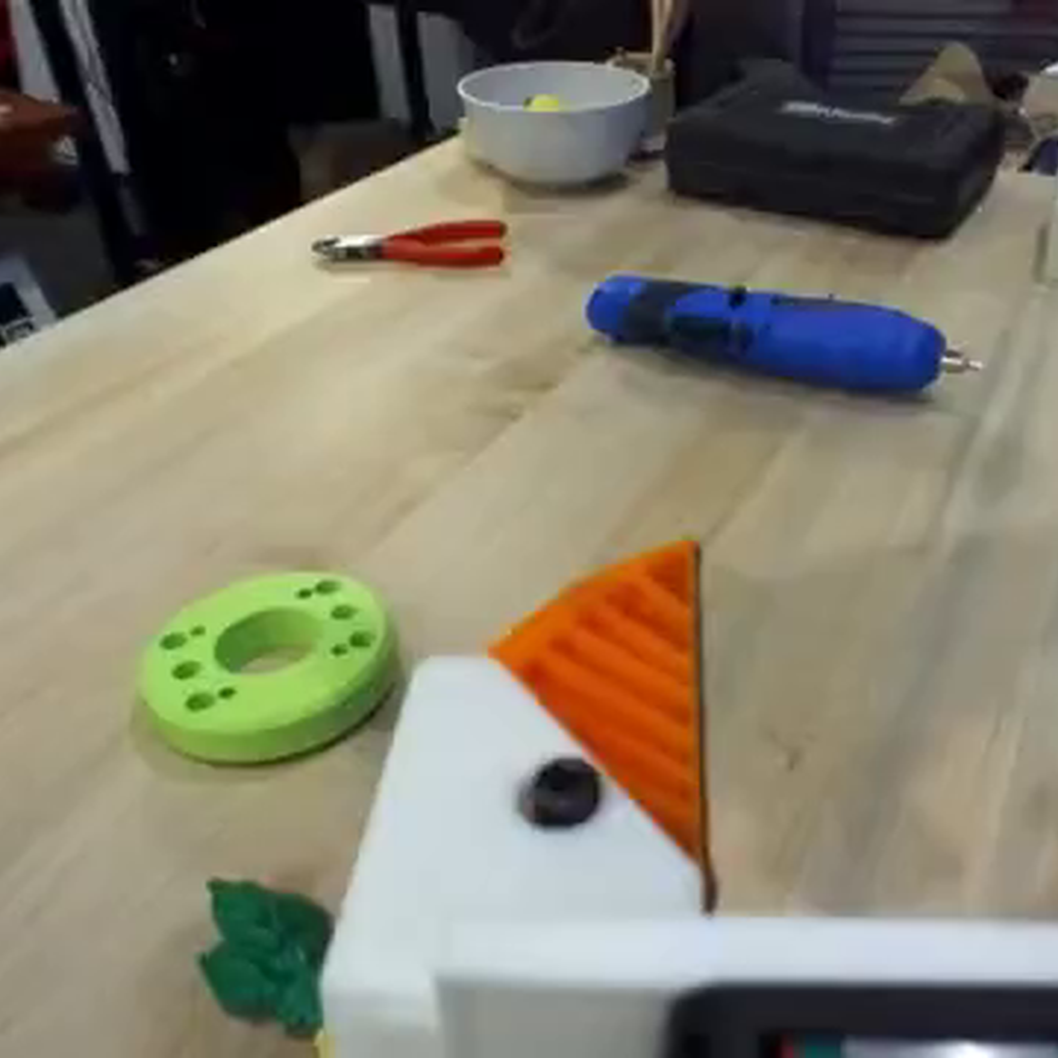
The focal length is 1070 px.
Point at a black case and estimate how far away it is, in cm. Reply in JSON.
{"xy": [774, 148], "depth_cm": 79.3}
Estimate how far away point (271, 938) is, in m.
0.293
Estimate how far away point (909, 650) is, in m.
0.427
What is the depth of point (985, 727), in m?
0.393
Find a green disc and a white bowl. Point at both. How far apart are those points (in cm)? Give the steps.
Green disc: pixel (271, 659), depth ≈ 41.2 cm
White bowl: pixel (559, 148), depth ≈ 81.7 cm
Offset in the image plane ≈ 35.0 cm
Depth offset = 81.7 - 41.2 = 40.5 cm
Straight-line distance = √(offset in the image plane² + depth offset²) = √(35.0² + 40.5²) = 53.5 cm
